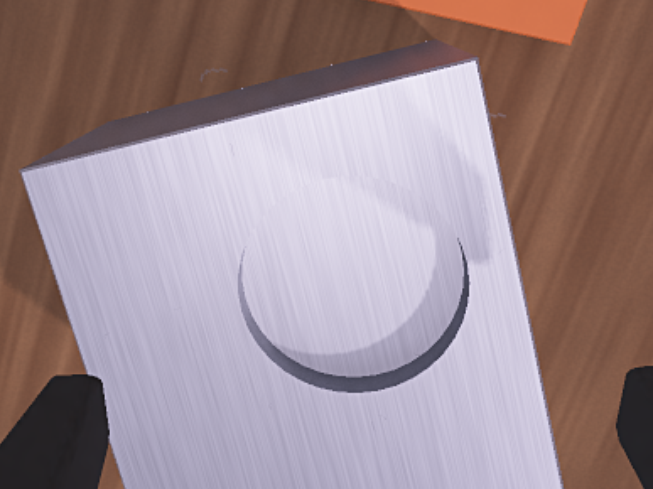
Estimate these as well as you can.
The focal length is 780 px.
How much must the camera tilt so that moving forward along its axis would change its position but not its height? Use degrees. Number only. 72
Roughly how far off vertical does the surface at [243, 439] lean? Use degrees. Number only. 90
